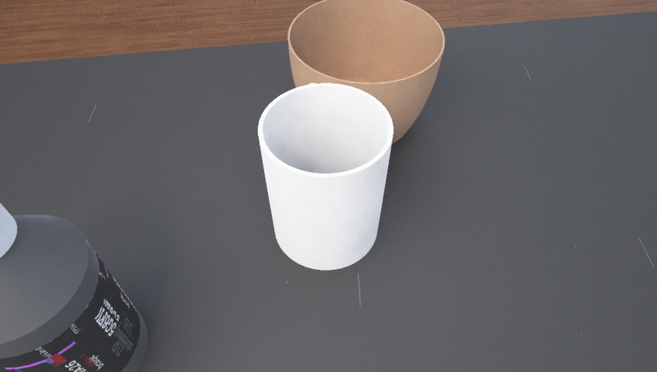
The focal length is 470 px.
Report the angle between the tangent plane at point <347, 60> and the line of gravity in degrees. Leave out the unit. 16
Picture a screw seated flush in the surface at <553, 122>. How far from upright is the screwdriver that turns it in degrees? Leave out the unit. 0
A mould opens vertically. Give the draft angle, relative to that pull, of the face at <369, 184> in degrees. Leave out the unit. 0
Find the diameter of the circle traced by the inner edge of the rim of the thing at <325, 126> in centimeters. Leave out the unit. 7.0
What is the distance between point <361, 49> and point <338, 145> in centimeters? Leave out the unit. 13.7
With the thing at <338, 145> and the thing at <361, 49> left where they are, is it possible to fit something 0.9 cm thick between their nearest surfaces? no
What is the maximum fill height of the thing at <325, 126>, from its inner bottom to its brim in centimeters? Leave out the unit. 9.1
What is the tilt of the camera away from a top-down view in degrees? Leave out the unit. 39
